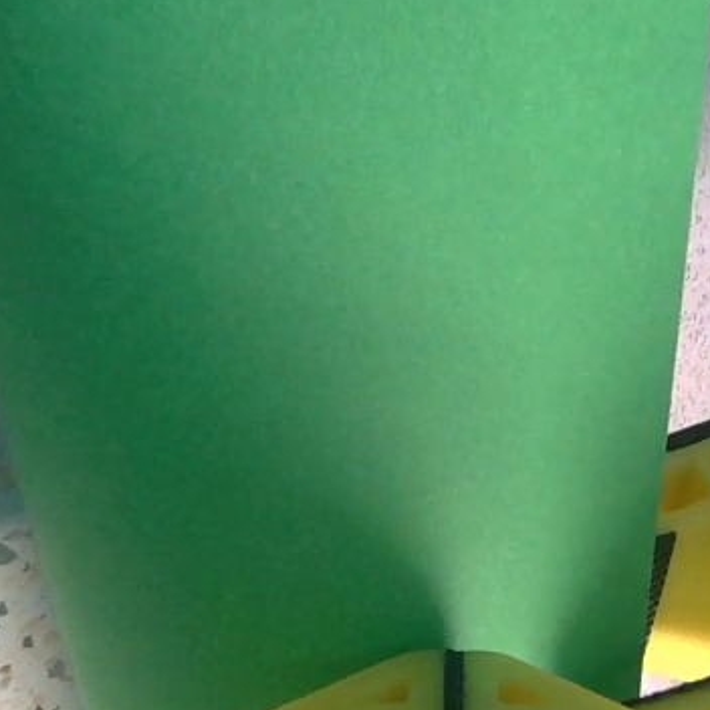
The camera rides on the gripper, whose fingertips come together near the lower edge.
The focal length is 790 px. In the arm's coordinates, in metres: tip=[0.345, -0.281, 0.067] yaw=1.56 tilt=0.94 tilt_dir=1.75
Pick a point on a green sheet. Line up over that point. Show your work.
Green sheet: pixel (315, 206)
Going straight down, the gripper lands at: (176, 556)
Error right in the picture: about -0.008 m, after correcting for the viewing angle (in raw pixels, the point is right of the landing spot)
Error up in the picture: about 0.057 m
Picture right, in the arm's axes = (cos(yaw), sin(yaw)) = (cos(1.56), sin(1.56)) = (0.011, 1.000)
Picture up, in the arm's axes = (-sin(yaw), cos(yaw)) = (-1.000, 0.011)
Move = error right * picture right + error up * picture up = -0.008 * (0.011, 1.000) + 0.057 * (-1.000, 0.011) = (-0.057, -0.007) m
Goal = tip + move = (0.345, -0.281) + (-0.057, -0.007) = (0.288, -0.288) m
Length of the move = sqrt((-0.057)^2 + (-0.007)^2) = 0.057 m
Already lined up (within 0.02 m)? 0.057 >= 0.02, so no
